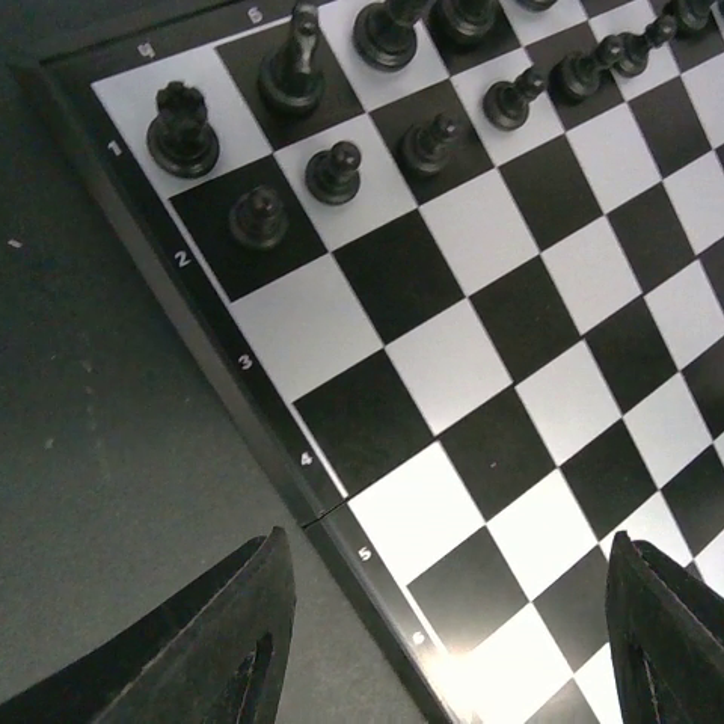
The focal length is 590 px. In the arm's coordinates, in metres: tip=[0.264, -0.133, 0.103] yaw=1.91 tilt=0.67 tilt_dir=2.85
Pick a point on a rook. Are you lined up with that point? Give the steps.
Rook: at (183, 142)
Spot straight below the gripper: (335, 500)
Error right in the image ≈ -0.044 m
Error up in the image ≈ 0.092 m
Image right, in the arm's axes = (cos(yaw), sin(yaw)) = (cos(1.91), sin(1.91)) = (-0.333, 0.943)
Image up, in the arm's axes = (-sin(yaw), cos(yaw)) = (-0.943, -0.333)
Move = error right × image right + error up × image up = -0.044 × (-0.333, 0.943) + 0.092 × (-0.943, -0.333) = (-0.072, -0.072) m
Target = tip + move = (0.264, -0.133) + (-0.072, -0.072) = (0.192, -0.205) m
Length of the move = √((-0.072)² + (-0.072)²) = 0.102 m
Lined up (within 0.02 m)? 0.102 ≥ 0.02, so no
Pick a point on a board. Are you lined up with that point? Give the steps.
Board: at (622, 323)
Spot straight below the gripper: (335, 500)
Error right in the image ≈ 0.101 m
Error up in the image ≈ 0.058 m
Image right, in the arm's axes = (cos(yaw), sin(yaw)) = (cos(1.91), sin(1.91)) = (-0.333, 0.943)
Image up, in the arm's axes = (-sin(yaw), cos(yaw)) = (-0.943, -0.333)
Move = error right × image right + error up × image up = 0.101 × (-0.333, 0.943) + 0.058 × (-0.943, -0.333) = (-0.088, 0.076) m
Target = tip + move = (0.264, -0.133) + (-0.088, 0.076) = (0.176, -0.057) m
Length of the move = √((-0.088)² + 0.076²) = 0.116 m
Lined up (within 0.02 m)? 0.116 ≥ 0.02, so no
